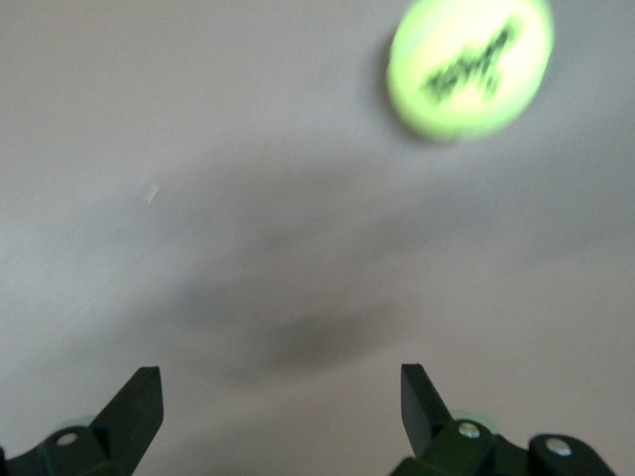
The gap from the gripper tips to the ball is around 152 millimeters.
